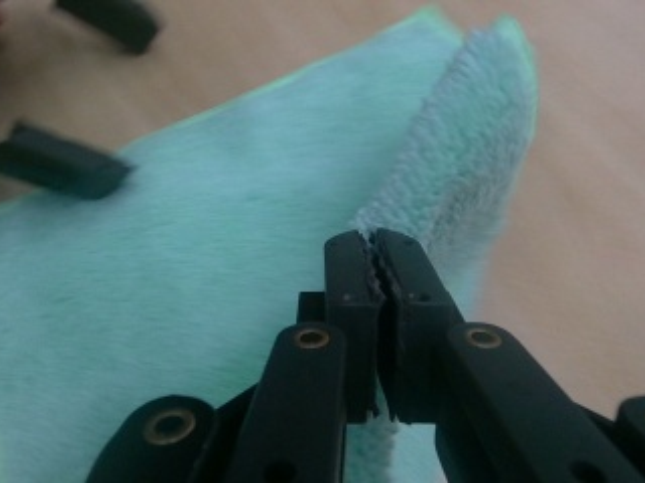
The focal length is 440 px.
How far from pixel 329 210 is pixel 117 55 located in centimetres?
13.5

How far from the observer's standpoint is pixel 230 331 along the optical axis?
157mm

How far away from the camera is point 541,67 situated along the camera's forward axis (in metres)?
0.214

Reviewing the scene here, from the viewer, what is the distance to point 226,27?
0.735 feet

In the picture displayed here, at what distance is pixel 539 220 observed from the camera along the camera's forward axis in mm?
177

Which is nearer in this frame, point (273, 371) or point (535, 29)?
point (273, 371)

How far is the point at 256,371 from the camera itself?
5.95 inches

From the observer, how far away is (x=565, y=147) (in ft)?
0.633

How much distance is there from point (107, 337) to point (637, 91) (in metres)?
0.258

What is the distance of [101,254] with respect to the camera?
170mm

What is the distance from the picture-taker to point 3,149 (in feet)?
0.494

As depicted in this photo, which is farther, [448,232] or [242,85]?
[242,85]

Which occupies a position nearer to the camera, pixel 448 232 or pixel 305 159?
pixel 448 232

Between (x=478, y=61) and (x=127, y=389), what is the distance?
17.3 centimetres

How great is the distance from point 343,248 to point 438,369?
42 mm

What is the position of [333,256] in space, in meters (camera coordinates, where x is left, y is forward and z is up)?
(-0.003, 0.098, -0.003)

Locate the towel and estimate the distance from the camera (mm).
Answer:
(156, 250), 170 mm

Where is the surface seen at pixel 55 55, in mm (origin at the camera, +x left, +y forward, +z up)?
(131, 215, 91)
